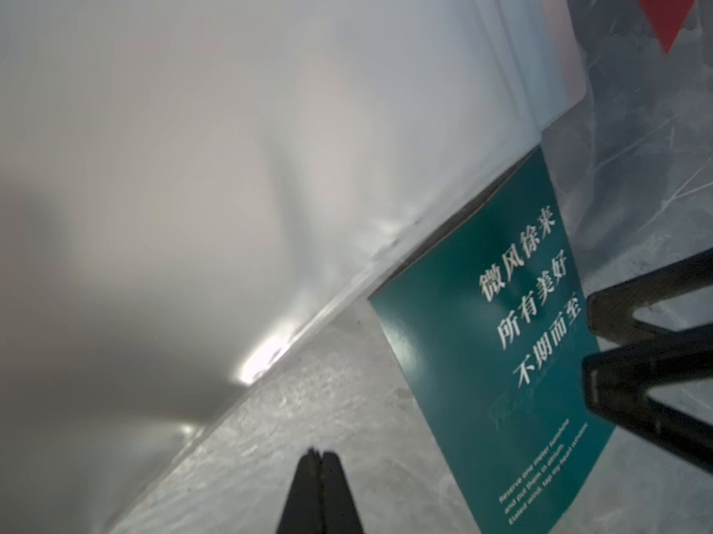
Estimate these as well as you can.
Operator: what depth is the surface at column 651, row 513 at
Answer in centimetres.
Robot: Somewhere near 26.6 centimetres.
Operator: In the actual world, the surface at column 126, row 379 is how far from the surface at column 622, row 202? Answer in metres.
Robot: Around 0.211 metres, point to point.
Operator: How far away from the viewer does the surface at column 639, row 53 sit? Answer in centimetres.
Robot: Its depth is about 19.7 centimetres.
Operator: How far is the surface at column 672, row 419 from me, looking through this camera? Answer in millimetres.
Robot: The depth is 128 millimetres.
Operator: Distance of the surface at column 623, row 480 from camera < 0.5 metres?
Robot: Yes
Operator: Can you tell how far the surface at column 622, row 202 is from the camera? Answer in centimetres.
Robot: 20.6 centimetres, roughly.
